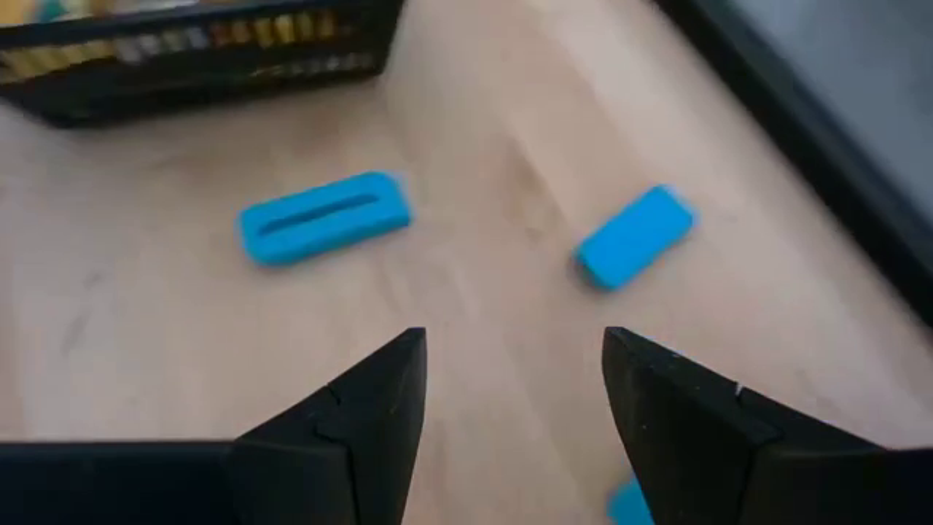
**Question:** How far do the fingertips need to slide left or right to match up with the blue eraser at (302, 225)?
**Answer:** 7.0 cm to the left.

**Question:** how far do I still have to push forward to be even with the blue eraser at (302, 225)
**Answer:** About 6.7 cm.

